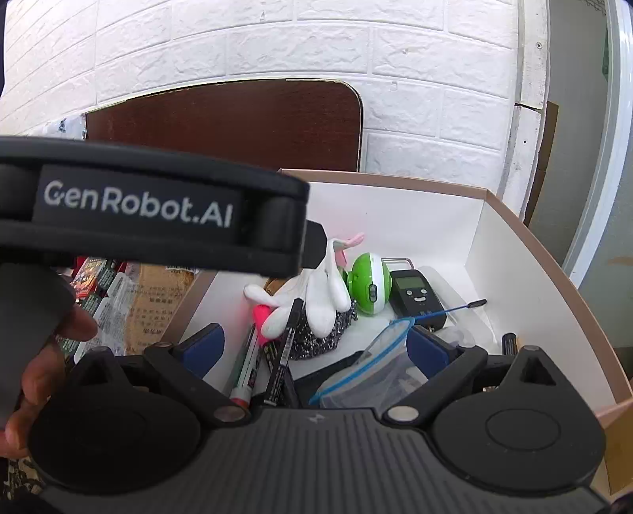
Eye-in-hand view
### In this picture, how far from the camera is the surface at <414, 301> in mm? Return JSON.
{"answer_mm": 286}

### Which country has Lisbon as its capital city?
Lisbon is the capital city of Portugal.

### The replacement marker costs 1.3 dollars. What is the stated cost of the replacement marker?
The replacement marker costs 1.3 dollars.

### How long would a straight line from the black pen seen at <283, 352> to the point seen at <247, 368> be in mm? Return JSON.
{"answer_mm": 37}

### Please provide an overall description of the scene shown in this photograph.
A black gripper is positioned over an open box with a white interior that holds assorted small items, including a white glove-like object, a green and white computer mouse, pens and a clear plastic bag. Behind the box are a white brick-patterned wall and a dark brown panel with rounded corners. A person's fingers are visible at the left edge.

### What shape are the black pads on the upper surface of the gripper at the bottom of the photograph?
Round, like discs

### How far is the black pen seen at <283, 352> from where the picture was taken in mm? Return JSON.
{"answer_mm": 214}

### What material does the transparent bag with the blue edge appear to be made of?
Clear plastic

